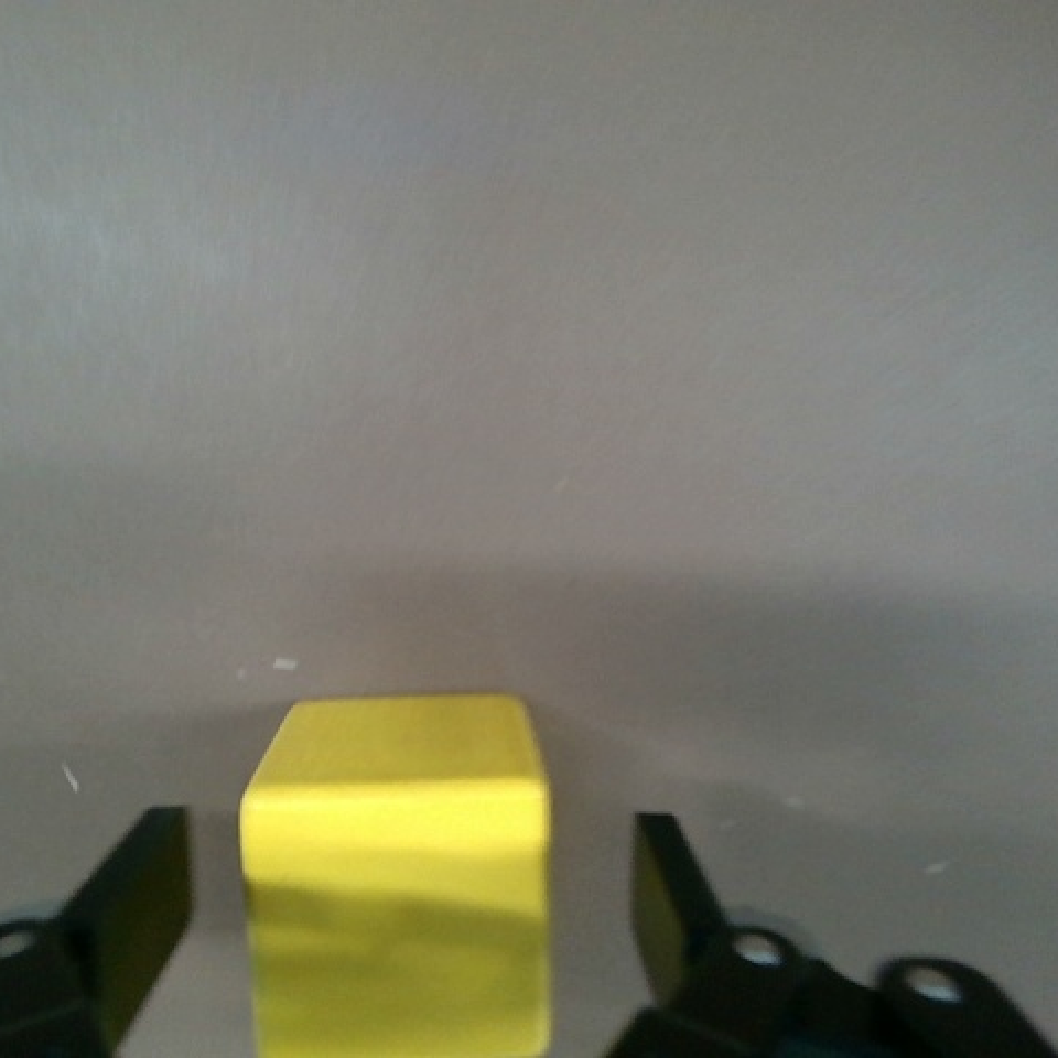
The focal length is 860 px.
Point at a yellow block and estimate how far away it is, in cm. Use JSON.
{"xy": [397, 873], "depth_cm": 13.3}
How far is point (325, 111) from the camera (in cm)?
16.8
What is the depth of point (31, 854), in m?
0.186
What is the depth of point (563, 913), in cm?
18.9
